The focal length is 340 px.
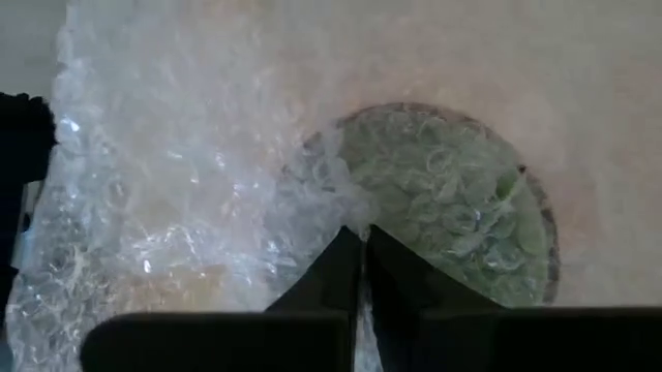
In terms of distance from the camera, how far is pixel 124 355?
0.112 feet

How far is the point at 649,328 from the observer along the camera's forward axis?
3.4cm

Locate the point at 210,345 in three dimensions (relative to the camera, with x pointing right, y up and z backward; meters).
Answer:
(-0.012, -0.016, -0.034)

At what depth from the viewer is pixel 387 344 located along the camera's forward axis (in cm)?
7.5

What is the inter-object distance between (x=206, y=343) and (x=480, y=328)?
3.1cm

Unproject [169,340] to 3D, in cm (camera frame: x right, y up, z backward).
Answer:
(-1.6, -1.6, -3.4)

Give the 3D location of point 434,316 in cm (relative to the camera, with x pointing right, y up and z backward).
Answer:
(1.7, -2.1, -5.3)

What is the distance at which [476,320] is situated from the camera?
40 mm

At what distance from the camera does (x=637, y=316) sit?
35 millimetres

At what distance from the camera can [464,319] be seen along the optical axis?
43 mm

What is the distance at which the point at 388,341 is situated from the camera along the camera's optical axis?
2.91 inches

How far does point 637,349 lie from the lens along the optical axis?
3.5cm

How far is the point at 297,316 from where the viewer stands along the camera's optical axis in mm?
34
